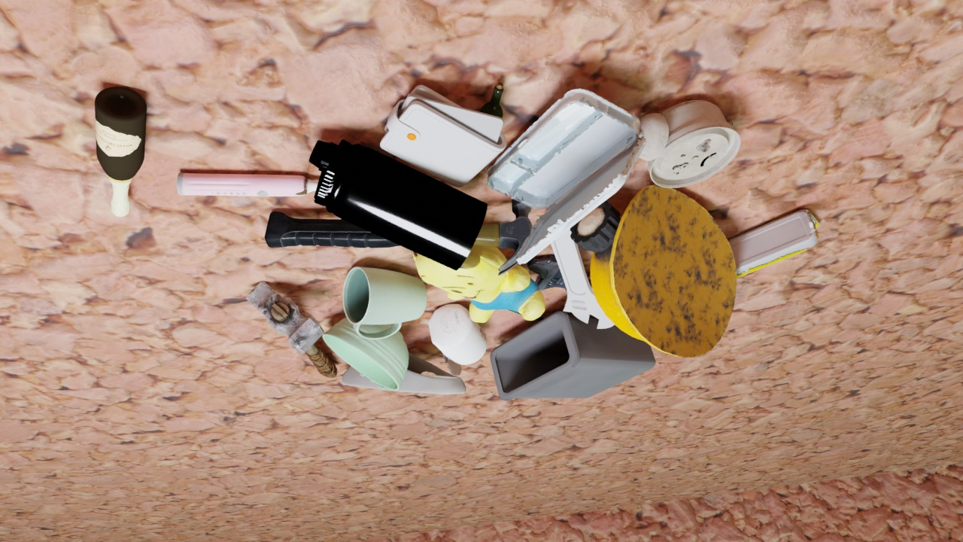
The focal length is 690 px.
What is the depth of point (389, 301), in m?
0.973
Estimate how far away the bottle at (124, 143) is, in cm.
74.3
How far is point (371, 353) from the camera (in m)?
1.082
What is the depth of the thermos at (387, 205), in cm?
77.9
